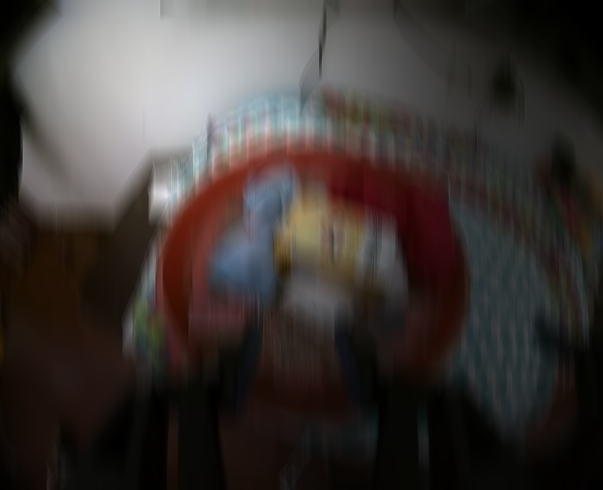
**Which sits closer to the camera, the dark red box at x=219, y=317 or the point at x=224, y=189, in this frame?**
the dark red box at x=219, y=317

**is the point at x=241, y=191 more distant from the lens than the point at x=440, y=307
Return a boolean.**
true

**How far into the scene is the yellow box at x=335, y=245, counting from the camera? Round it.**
6 inches

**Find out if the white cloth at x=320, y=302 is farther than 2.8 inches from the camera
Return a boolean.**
true

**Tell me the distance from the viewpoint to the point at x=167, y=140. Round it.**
20 inches

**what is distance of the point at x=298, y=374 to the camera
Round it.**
7 inches

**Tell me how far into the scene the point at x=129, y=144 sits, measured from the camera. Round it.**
21 inches

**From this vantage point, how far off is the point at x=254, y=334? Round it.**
4 inches

